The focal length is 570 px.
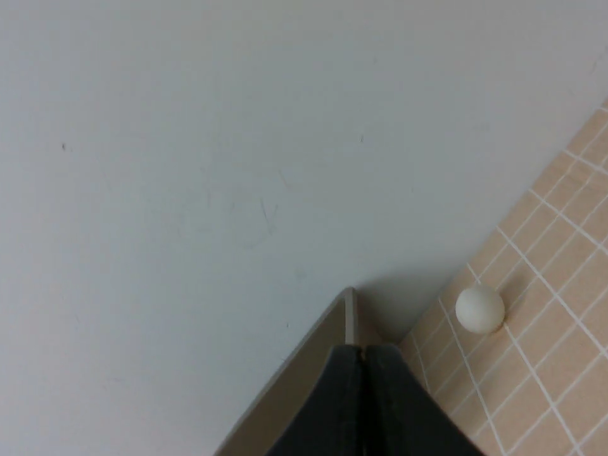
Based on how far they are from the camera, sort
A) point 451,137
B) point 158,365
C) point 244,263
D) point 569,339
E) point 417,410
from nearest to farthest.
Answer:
1. point 417,410
2. point 569,339
3. point 451,137
4. point 244,263
5. point 158,365

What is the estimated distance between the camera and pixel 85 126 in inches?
22.36

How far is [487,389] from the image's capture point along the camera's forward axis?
43.4cm

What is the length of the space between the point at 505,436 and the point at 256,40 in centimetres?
38.9

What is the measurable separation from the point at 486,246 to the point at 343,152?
0.572 ft

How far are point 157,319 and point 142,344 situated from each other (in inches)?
1.50

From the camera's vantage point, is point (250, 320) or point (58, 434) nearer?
point (250, 320)

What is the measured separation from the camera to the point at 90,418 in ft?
2.280

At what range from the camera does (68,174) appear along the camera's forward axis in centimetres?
58.7

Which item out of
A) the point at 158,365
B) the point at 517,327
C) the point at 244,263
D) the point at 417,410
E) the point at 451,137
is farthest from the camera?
the point at 158,365

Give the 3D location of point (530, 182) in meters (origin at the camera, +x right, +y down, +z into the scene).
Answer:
(0.226, -0.046, 0.560)

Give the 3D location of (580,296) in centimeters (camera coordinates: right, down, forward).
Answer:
(19.7, 4.9, 39.8)

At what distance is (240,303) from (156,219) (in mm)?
126

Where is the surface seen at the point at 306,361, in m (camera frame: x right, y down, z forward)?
(0.002, 0.145, 0.621)

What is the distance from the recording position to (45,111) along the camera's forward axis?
0.565 meters

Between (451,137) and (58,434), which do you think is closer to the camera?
(451,137)

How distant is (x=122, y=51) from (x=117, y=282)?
0.237 m

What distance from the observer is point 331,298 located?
2.035 ft

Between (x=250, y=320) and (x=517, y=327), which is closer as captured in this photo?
(x=517, y=327)

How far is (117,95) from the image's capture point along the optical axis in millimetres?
555

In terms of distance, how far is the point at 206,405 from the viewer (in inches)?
26.76

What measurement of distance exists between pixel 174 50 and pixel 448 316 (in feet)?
1.183

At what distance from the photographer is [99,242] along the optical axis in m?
0.612
